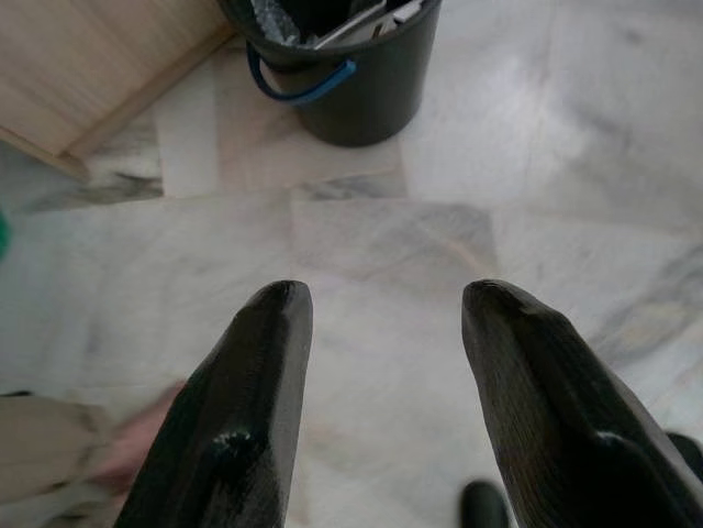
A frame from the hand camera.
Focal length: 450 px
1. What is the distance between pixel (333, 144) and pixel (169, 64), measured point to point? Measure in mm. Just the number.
328
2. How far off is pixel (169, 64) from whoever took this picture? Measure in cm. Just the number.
79.1
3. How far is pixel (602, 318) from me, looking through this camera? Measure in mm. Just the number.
654
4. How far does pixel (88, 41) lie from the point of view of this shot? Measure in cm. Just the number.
63.4
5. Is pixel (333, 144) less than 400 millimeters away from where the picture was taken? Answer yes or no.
no
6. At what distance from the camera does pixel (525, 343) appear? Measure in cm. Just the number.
6.9
